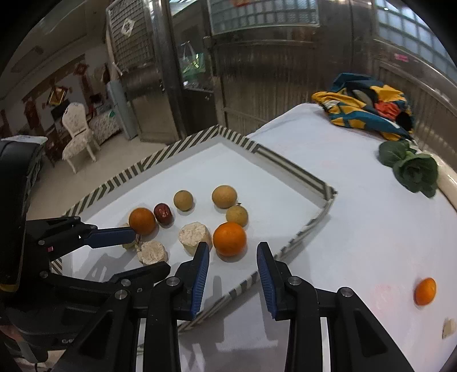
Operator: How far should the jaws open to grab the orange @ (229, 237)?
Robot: roughly 30 mm
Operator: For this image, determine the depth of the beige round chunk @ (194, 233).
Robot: roughly 165 mm
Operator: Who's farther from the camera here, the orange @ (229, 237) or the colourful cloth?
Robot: the colourful cloth
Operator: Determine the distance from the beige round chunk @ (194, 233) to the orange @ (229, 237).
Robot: roughly 35 mm
